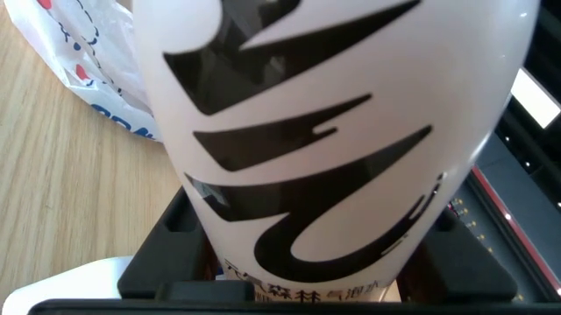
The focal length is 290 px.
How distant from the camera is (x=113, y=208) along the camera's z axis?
0.670ft

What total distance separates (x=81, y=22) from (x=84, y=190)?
0.116 m

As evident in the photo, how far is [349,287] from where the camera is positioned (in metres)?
0.074

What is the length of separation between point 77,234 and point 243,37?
0.188m

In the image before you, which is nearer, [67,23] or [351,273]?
[351,273]

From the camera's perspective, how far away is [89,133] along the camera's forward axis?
0.705 ft

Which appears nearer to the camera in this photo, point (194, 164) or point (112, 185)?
point (194, 164)

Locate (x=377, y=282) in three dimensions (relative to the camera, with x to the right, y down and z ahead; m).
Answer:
(0.026, 0.034, 0.077)

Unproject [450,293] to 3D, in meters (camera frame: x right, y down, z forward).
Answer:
(0.038, 0.031, 0.064)

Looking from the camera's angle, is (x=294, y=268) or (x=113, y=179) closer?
(x=294, y=268)

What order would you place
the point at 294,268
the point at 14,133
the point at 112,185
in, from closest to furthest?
the point at 294,268 → the point at 14,133 → the point at 112,185

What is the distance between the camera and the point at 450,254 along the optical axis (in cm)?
7.3

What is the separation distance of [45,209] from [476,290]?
203mm

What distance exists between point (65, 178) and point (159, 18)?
7.21 inches

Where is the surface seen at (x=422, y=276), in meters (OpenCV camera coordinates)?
(0.037, 0.031, 0.075)

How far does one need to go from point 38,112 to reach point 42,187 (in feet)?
0.174

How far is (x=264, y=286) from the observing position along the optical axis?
7.6 cm

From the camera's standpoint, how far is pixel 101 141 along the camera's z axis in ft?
0.728

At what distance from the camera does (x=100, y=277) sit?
121 mm

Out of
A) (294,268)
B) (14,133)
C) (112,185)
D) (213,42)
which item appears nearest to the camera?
(213,42)

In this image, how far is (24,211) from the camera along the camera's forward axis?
15.5 centimetres

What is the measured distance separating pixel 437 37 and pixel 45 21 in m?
0.243

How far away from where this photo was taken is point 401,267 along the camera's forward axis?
0.257 feet
